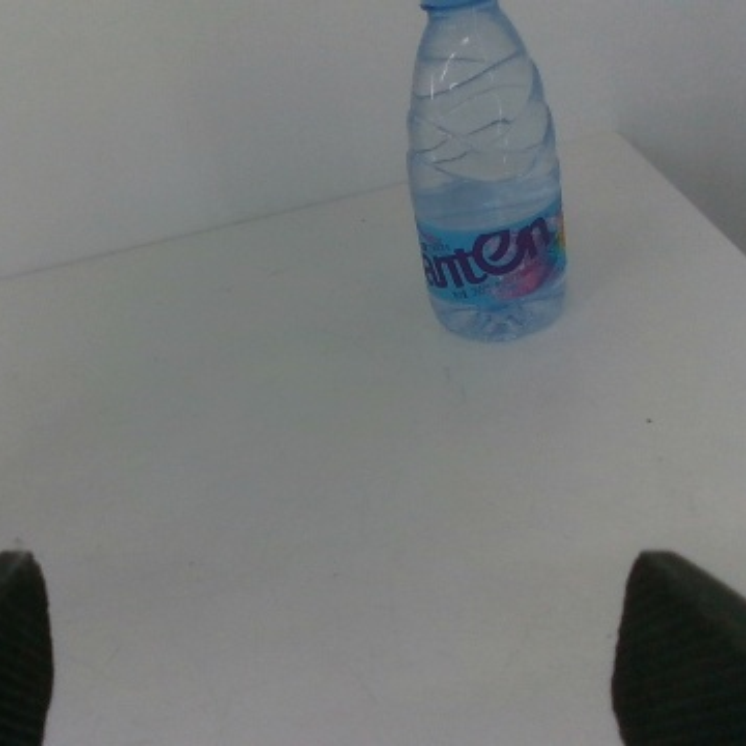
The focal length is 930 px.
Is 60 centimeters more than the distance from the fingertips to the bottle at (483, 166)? Yes.
